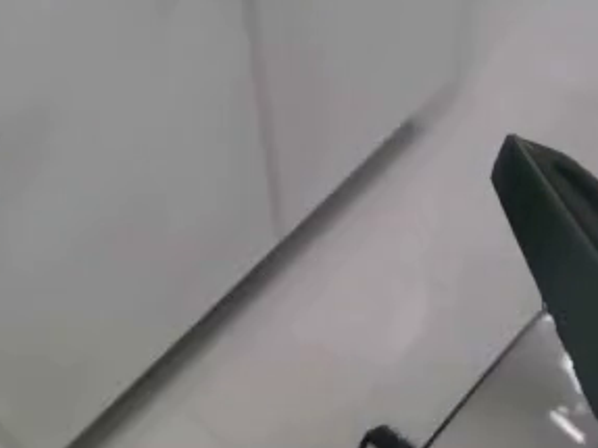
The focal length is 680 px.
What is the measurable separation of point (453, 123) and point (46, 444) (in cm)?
79.1

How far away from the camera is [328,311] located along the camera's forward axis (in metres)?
0.953

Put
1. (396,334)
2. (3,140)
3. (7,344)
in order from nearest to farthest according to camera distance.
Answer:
(3,140)
(7,344)
(396,334)

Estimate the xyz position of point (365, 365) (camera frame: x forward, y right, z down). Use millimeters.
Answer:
(907, 82, 183)

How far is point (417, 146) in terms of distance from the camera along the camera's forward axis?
3.684ft

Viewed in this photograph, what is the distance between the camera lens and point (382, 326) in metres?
0.941

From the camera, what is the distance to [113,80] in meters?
0.513

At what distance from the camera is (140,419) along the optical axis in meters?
0.860

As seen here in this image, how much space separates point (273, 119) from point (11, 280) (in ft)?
1.072

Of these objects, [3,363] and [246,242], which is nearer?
[3,363]

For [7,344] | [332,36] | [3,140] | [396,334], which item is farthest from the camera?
[396,334]

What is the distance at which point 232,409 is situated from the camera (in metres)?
0.872

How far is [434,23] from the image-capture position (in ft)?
3.026

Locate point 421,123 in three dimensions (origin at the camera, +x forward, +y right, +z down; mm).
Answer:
(1150, 198, -166)

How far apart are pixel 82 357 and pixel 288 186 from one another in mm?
323

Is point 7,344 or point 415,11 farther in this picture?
point 415,11

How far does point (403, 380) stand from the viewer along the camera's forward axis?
35.28 inches

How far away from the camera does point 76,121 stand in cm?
50.7

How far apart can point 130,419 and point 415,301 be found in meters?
0.414

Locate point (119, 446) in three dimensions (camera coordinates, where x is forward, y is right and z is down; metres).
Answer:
(0.840, -0.227, 0.282)

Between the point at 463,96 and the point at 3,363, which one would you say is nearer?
the point at 3,363

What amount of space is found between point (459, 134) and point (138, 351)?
64.5 cm

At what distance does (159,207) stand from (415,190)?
1.715ft
